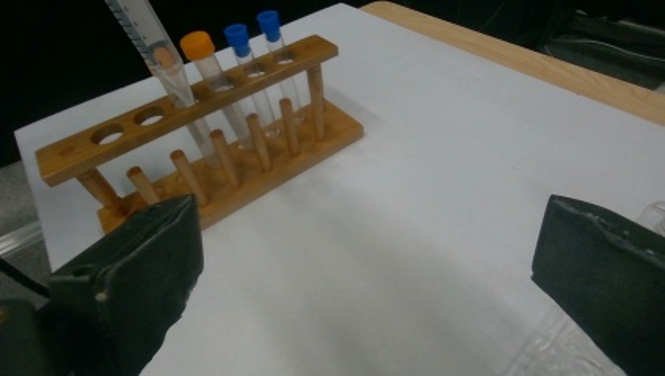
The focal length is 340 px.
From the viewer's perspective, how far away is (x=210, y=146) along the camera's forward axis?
0.294 m

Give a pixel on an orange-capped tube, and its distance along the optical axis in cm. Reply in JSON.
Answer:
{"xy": [195, 41], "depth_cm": 23.5}

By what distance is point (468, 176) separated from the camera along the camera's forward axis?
30.0cm

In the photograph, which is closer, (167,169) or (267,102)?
(267,102)

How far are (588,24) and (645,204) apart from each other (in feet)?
6.539

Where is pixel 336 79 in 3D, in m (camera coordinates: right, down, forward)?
(0.005, -0.134, 0.422)

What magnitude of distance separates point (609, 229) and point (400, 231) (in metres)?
0.202

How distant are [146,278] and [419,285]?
20.3 centimetres

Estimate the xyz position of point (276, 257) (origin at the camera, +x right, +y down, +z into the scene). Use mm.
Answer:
(-42, 53, 259)

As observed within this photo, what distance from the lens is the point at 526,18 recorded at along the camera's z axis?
4.553 feet

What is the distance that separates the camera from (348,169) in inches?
12.42

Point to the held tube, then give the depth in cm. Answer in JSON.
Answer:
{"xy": [148, 36], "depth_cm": 21.0}

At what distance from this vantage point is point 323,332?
0.219 m

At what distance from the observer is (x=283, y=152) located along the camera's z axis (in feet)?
1.038

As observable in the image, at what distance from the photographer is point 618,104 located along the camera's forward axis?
380 mm

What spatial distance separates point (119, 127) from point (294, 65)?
141 millimetres

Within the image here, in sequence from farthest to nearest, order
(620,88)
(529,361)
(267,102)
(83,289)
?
(620,88), (267,102), (529,361), (83,289)

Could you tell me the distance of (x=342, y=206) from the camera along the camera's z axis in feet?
0.944

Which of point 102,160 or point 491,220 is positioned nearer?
point 102,160
